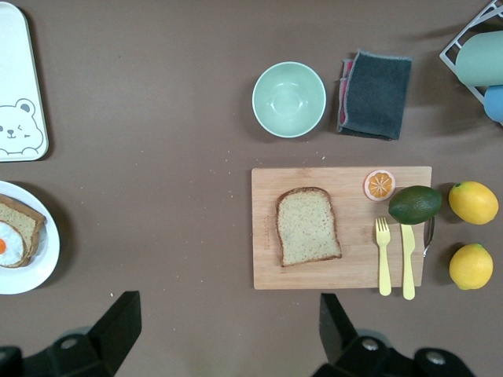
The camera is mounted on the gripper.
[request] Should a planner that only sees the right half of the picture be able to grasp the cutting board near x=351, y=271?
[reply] yes
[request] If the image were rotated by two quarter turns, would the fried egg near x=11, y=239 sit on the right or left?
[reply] right
